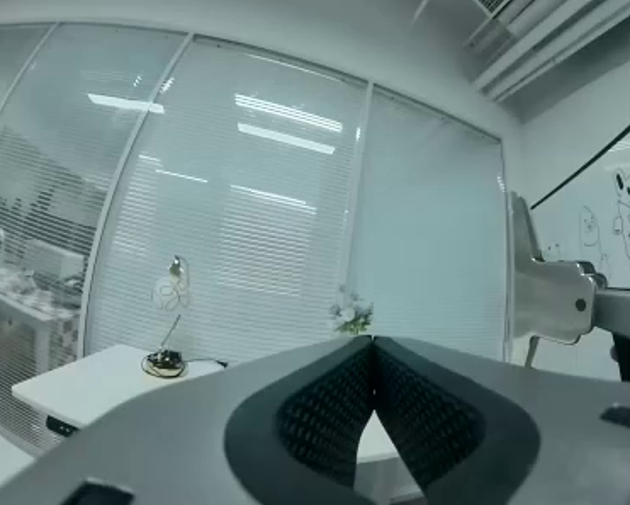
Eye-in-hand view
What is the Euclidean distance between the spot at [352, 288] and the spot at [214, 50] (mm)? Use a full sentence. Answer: The vector from the spot at [352, 288] to the spot at [214, 50] has a length of 1390 millimetres.
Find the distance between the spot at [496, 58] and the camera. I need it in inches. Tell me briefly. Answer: The spot at [496, 58] is at a depth of 47 inches.
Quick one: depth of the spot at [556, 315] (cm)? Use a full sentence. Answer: The distance from the camera to the spot at [556, 315] is 12 centimetres.
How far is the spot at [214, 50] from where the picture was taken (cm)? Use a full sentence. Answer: Relative to the camera, the spot at [214, 50] sits at a depth of 108 centimetres.
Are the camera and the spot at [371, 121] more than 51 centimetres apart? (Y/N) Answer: Y
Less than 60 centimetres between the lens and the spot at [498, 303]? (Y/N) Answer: N
